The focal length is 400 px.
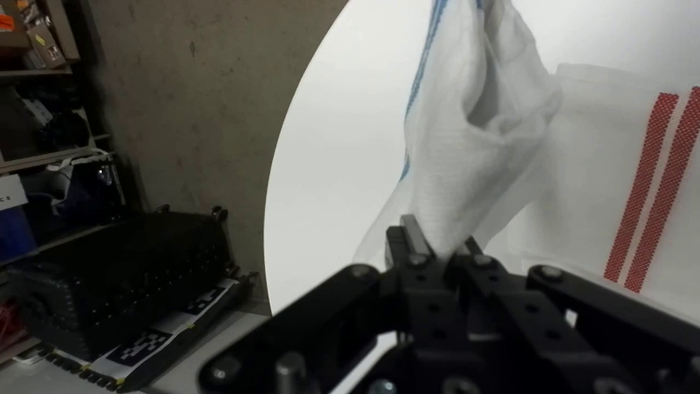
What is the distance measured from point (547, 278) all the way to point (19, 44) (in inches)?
85.01

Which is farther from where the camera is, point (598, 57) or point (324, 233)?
point (324, 233)

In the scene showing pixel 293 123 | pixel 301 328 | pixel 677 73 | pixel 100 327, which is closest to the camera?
pixel 301 328

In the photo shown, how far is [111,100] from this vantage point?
6.185 feet

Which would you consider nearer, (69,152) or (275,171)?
(275,171)

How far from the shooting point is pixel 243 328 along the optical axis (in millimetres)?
1510

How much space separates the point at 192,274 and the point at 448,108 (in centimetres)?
164.5

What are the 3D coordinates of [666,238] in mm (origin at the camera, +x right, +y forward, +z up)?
(188, 239, -24)

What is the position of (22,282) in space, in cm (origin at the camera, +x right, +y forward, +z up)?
(-104.0, 127.7, -26.8)

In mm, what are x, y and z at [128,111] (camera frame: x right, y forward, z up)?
(-1020, 1851, 400)

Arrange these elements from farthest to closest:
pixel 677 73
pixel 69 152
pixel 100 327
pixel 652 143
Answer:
pixel 69 152 → pixel 100 327 → pixel 677 73 → pixel 652 143

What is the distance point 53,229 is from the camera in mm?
1721

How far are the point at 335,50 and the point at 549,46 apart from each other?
19.9 centimetres

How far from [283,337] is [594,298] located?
85mm

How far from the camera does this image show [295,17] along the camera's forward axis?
1.295 metres

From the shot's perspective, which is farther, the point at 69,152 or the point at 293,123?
the point at 69,152

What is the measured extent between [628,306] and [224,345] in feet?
4.886

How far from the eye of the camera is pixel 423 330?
0.090 meters

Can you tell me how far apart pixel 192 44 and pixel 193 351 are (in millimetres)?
1138

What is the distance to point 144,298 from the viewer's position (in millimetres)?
1425

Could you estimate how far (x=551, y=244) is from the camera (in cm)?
29.3

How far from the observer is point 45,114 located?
1761 millimetres

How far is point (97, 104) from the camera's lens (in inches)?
76.60
